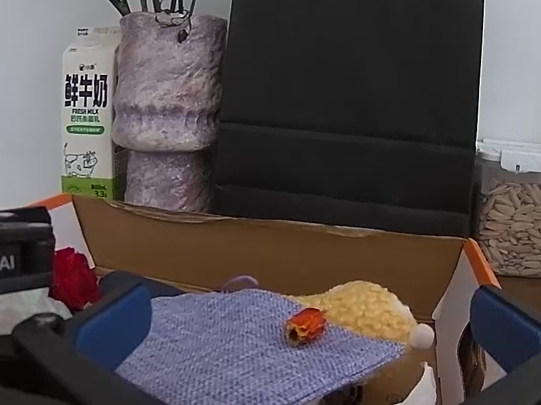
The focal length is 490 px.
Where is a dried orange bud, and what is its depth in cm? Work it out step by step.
Position in the image: (304, 323)
Endpoints: (284, 339), (324, 316)
Span in the image = √((324 − 284)² + (339 − 316)²) = 46 px
Physical span ≈ 1.9 cm
Distance = focal length × physical span / span in the image = 490 × 1.9 / 46 = 20.2 cm
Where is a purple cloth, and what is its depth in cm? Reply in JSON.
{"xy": [246, 348], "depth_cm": 18.4}
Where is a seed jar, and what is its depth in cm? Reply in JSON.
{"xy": [524, 216], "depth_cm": 43.8}
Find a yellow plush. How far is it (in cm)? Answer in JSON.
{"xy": [365, 305], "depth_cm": 23.6}
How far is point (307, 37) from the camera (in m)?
0.462
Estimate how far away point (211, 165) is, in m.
0.548
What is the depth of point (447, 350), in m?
0.283
